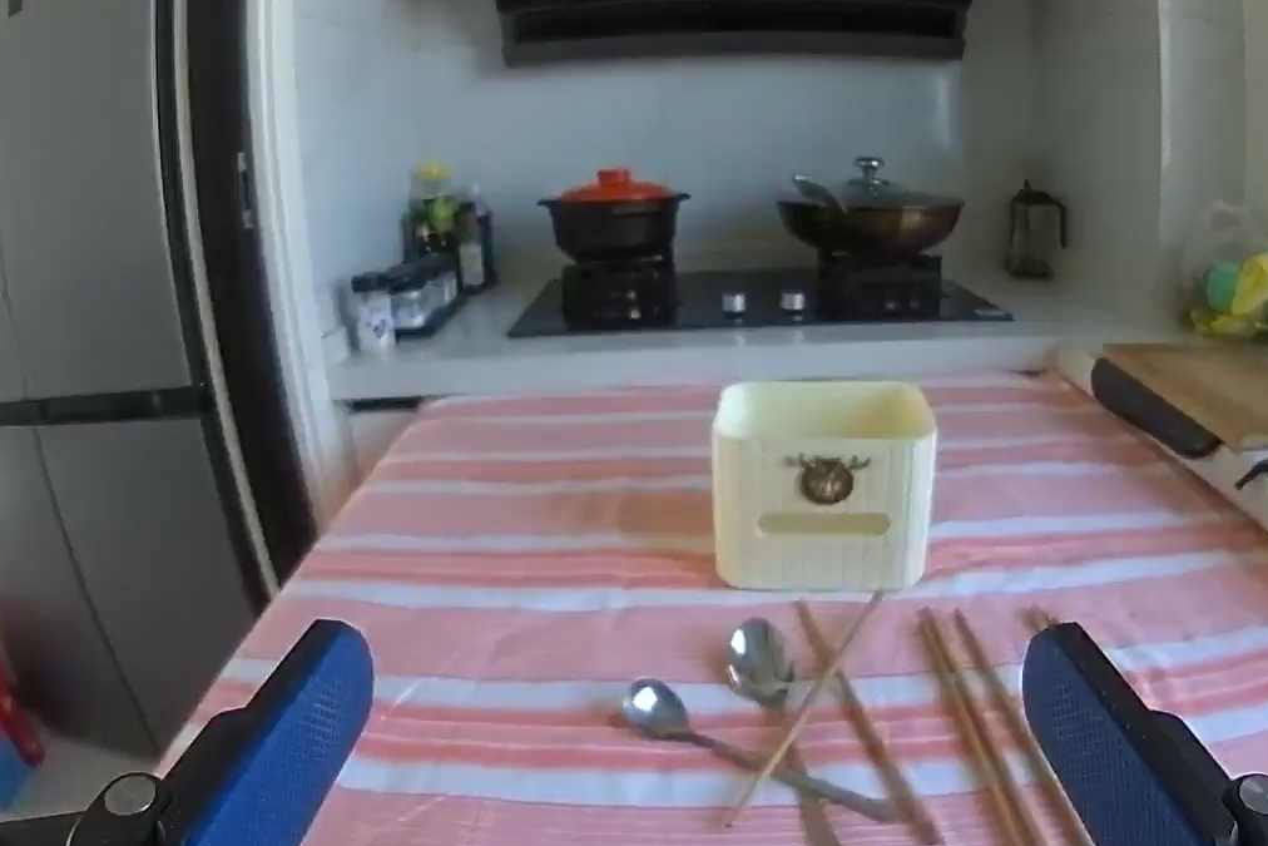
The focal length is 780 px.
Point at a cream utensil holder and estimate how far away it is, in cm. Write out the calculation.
Location: (823, 468)
Edge pixels: (713, 486), (931, 486)
Size in the image = 931 - 713 = 218 px
Real size: about 15.7 cm
Depth = focal length * real size / size in the image = 780 * 15.7 / 218 = 56.2 cm
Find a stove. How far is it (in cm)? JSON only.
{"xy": [600, 298], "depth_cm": 121.6}
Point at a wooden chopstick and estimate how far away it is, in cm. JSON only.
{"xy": [837, 654], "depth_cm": 48.9}
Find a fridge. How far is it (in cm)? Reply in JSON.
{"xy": [107, 530], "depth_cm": 101.5}
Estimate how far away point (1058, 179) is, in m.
1.364
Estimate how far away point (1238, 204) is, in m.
1.010
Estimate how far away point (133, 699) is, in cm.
113.5
